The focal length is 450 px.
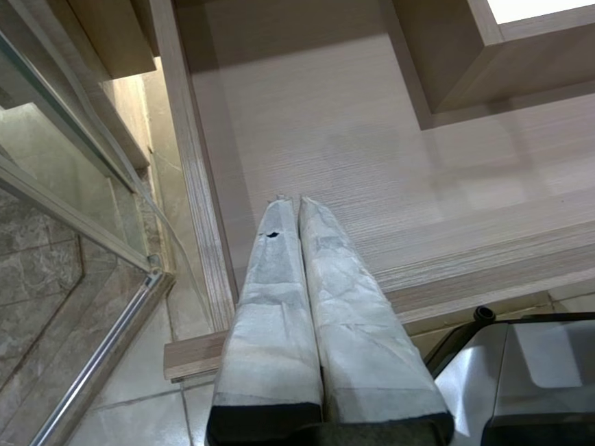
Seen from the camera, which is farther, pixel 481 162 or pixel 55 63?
pixel 481 162

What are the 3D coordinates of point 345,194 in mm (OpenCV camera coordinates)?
(46, -28, 444)

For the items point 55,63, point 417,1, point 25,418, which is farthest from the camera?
point 25,418

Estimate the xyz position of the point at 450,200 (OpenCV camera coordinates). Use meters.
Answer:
(0.151, -0.022, 0.457)

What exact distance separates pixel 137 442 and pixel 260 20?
53.0cm

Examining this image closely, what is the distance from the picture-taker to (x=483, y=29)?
14.34 inches

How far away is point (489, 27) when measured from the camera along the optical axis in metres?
0.36

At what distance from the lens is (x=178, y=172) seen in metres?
0.66

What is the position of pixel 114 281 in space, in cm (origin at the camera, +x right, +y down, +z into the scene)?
(-24.6, 7.8, 56.7)

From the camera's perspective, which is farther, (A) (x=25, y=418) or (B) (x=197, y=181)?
(A) (x=25, y=418)

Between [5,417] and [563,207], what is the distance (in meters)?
0.69

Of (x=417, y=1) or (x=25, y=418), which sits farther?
(x=25, y=418)

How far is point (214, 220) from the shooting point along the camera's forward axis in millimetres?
305

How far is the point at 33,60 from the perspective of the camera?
0.34 metres

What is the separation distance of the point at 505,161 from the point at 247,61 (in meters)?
0.29

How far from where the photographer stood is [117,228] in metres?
0.48

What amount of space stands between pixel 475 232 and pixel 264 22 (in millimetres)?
310

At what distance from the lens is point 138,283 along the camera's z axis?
56.6 centimetres

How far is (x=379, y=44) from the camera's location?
486 millimetres

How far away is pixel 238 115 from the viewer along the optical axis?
449 mm

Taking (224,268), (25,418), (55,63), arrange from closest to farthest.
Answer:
(224,268)
(55,63)
(25,418)

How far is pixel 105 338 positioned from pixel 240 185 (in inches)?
11.40

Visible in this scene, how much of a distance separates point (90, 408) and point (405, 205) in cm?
46.6
